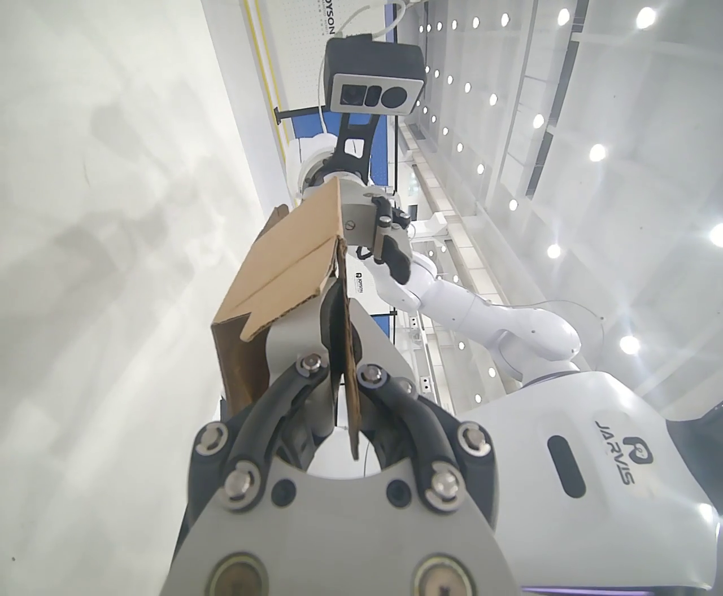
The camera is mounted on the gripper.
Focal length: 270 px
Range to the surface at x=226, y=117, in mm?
~437 mm
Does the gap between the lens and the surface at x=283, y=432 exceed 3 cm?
Yes
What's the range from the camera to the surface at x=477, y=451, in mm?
~67 mm
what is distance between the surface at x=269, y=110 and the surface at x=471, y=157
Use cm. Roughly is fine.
~512 cm
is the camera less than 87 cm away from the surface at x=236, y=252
Yes
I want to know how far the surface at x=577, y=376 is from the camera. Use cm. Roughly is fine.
~38 cm
